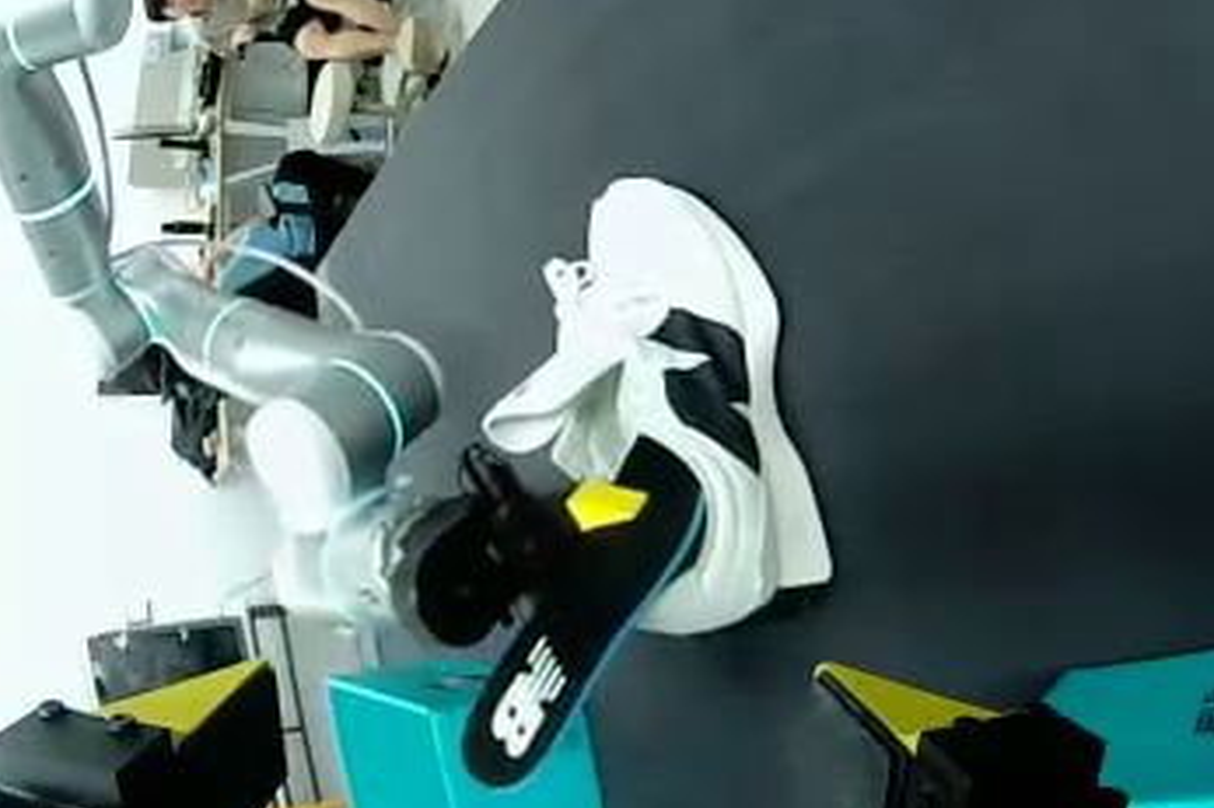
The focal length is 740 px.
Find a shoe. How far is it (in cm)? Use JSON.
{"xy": [666, 355], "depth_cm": 40.2}
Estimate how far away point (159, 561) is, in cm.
282.2
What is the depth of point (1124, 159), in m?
0.238
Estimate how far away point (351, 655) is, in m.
3.175
